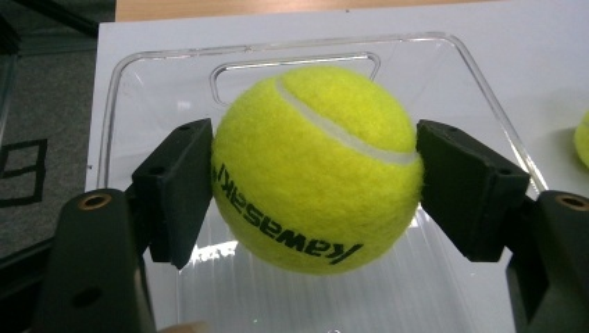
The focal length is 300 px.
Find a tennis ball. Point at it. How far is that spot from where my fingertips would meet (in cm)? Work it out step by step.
Where the fingertips would meet: pixel (307, 153), depth ≈ 10.8 cm
Tennis ball: pixel (317, 167), depth ≈ 8.1 cm
Ahead = object depth − fingertip depth = 8.1 − 10.8 = -2.7 cm
Right of the fingertips ≈ 0.1 cm
Down from the fingertips ≈ 0.5 cm
Straight-line distance = √(ahead² + right² + down²) = √((-2.7)² + 0.1² + 0.5²) = 2.7 cm
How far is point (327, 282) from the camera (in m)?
0.164
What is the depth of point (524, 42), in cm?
26.9
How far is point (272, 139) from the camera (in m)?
0.084
